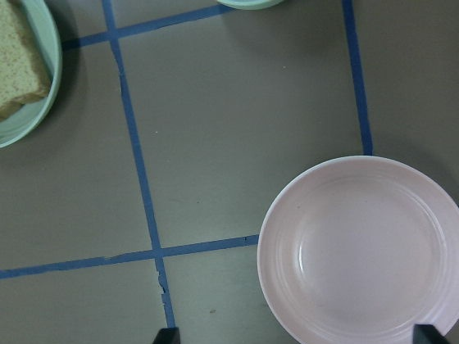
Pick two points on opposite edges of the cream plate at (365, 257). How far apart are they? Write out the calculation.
Actual span ≈ 20.2 cm
Edges: (276, 317), (453, 201)
Apparent span = √((453 − 276)² + (317 − 201)²) = 212 px
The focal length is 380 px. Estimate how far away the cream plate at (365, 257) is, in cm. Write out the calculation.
Depth = focal length × actual span ÷ apparent span = 380 × 20.2 ÷ 212 = 36.2 cm
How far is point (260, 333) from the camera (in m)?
0.42
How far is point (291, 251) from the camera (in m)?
0.40
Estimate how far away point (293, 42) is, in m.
0.38
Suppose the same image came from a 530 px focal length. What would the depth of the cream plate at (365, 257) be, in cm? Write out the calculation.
Depth = focal length × actual span ÷ apparent span = 530 × 20.2 ÷ 212 = 50.5 cm
